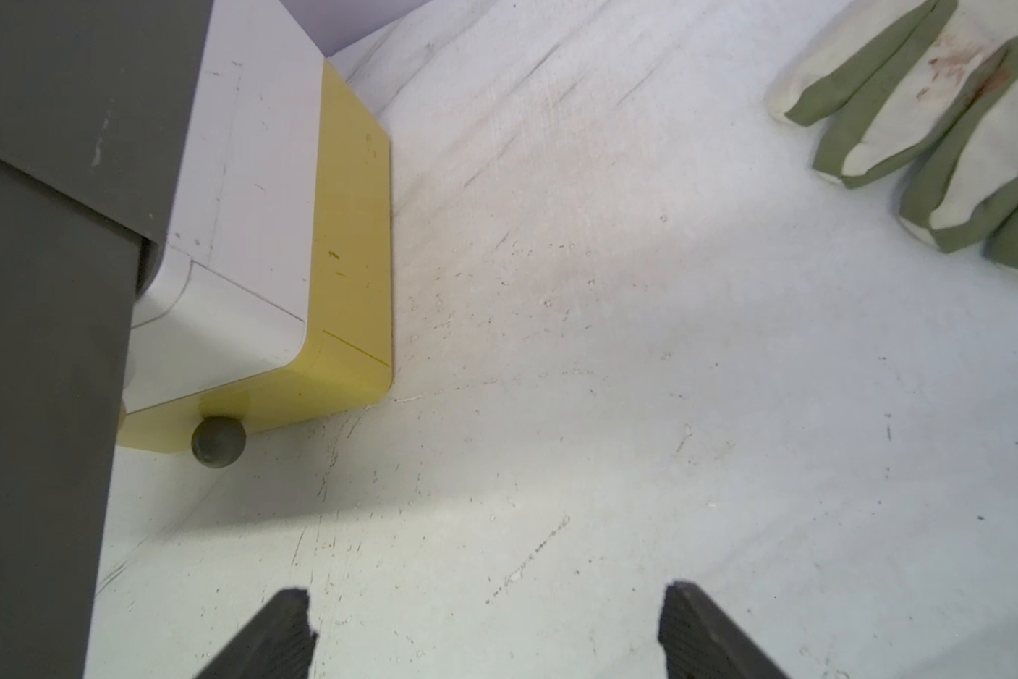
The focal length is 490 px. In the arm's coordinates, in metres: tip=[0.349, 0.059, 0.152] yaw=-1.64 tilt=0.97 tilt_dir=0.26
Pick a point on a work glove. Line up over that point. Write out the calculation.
Work glove: at (998, 136)
Spot straight below the gripper: (620, 592)
Error right in the image: about 0.170 m
Error up in the image: about 0.156 m
Image right, in the arm's axes = (cos(yaw), sin(yaw)) = (cos(-1.64), sin(-1.64)) = (-0.069, -0.998)
Image up, in the arm's axes = (-sin(yaw), cos(yaw)) = (0.998, -0.069)
Move = error right * image right + error up * image up = 0.170 * (-0.069, -0.998) + 0.156 * (0.998, -0.069) = (0.144, -0.180) m
Target = tip + move = (0.349, 0.059) + (0.144, -0.180) = (0.493, -0.121) m
Distance to move = sqrt(0.144^2 + (-0.180)^2) = 0.231 m
Lined up to begin with (within 0.02 m)? 0.231 >= 0.02, so no
